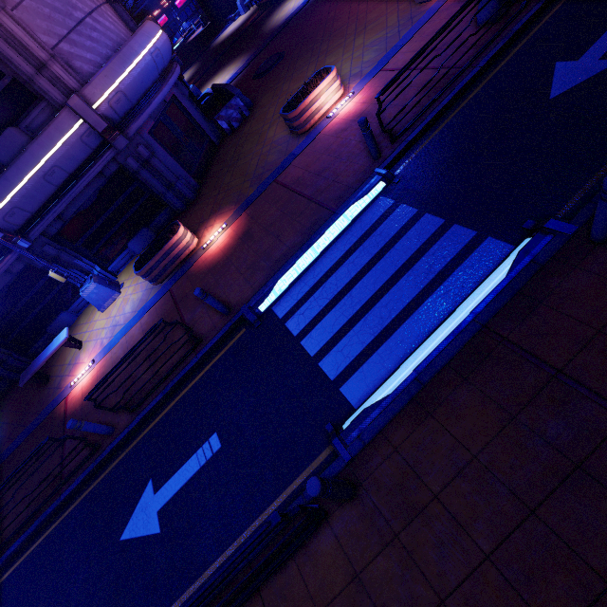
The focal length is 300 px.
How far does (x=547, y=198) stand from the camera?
5.14m

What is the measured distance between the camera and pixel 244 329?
7504 mm

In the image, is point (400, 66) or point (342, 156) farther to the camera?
point (400, 66)

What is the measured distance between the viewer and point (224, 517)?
17.6ft

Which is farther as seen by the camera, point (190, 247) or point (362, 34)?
point (362, 34)

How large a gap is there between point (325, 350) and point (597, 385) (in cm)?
385

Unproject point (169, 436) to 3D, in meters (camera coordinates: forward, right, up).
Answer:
(7.03, -3.11, -3.09)

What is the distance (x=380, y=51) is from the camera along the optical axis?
34.8 feet

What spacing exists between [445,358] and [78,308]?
47.8ft

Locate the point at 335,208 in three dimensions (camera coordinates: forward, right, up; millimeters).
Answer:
(7672, 803, 2409)

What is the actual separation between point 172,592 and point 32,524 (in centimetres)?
540

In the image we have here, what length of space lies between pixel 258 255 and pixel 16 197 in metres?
8.05

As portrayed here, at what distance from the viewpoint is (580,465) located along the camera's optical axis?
3.30m

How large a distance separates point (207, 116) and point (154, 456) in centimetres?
1887

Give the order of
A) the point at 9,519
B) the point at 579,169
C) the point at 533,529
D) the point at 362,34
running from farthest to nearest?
the point at 362,34 > the point at 9,519 > the point at 579,169 > the point at 533,529

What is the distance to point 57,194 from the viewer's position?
10320 millimetres

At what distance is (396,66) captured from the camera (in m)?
9.52

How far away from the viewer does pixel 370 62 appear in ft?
34.9

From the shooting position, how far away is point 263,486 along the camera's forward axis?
5.27 metres

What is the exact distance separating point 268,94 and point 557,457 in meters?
16.7

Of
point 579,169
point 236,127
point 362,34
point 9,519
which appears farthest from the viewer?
point 236,127

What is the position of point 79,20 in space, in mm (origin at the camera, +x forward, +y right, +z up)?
(9305, -6877, 8680)

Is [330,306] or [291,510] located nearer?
[291,510]
